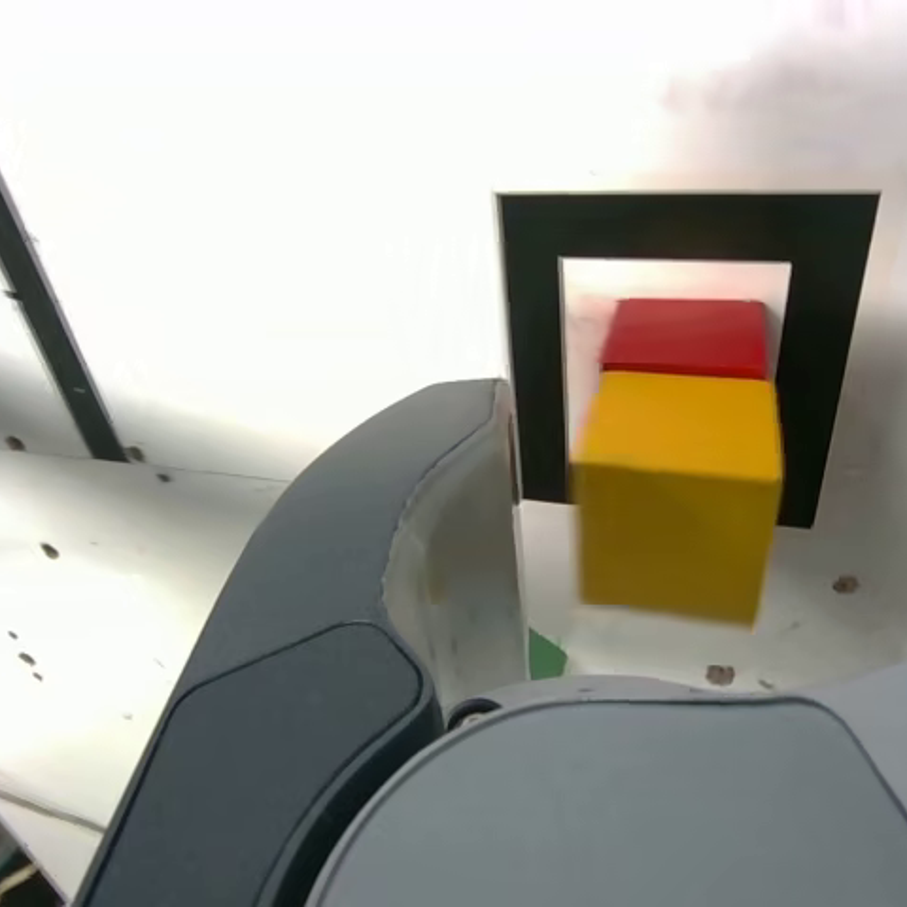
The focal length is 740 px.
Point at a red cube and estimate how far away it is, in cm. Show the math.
Pixel: (688, 341)
Edge pixels: (608, 332), (772, 340)
Span in pixels = sqrt((772 - 608)^2 + (340 - 332)^2) = 164 px
Real span: about 4.1 cm
Depth = focal length * real span / span in pixels = 740 * 4.1 / 164 = 18.5 cm
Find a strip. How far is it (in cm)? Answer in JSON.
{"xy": [12, 267], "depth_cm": 26.3}
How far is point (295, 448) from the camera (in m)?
0.277
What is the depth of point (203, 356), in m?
0.263
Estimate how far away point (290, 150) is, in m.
0.211
